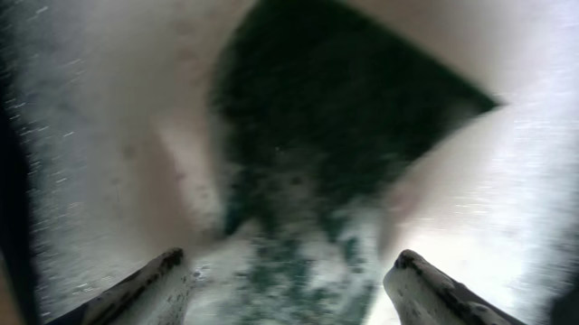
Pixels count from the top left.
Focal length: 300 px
Is the green sponge at column 335, row 135 right of the gripper or left of it?
right
remaining TCP advance to the green sponge at column 335, row 135?
1.5 cm
need the TCP aimed at the green sponge at column 335, row 135, camera frame up or down?
up
